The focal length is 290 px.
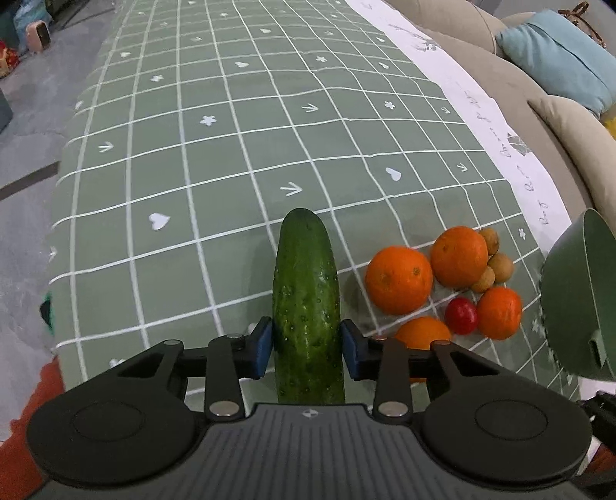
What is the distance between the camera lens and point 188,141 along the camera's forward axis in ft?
0.698

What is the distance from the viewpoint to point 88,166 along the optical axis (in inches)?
7.25

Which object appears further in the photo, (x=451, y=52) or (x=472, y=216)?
(x=451, y=52)

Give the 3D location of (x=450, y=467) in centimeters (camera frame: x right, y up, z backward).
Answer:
(2.8, -4.2, -4.0)

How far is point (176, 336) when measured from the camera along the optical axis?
159 mm

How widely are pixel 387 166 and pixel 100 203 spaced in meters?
0.246

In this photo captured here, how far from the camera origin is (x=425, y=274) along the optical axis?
170 millimetres

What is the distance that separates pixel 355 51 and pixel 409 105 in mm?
126

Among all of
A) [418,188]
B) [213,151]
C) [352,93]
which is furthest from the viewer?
[352,93]

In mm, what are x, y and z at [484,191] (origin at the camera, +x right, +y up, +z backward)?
(192, 72, -268)

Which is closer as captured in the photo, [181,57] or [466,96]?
[181,57]

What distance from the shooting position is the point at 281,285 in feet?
0.472

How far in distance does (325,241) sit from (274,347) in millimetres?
62

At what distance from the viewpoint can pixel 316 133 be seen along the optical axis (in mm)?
243

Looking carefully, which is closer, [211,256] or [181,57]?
[211,256]

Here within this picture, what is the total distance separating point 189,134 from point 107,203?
91 millimetres

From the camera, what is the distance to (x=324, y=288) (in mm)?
141

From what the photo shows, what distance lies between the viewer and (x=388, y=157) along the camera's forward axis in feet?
0.819

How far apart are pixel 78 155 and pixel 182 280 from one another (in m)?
0.168

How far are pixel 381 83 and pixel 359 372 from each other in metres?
0.337

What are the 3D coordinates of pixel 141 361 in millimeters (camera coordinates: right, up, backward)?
(-54, -33, -76)

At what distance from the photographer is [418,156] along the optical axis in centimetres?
26.1

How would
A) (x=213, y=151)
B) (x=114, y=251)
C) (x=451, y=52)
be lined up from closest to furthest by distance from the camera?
(x=114, y=251)
(x=213, y=151)
(x=451, y=52)
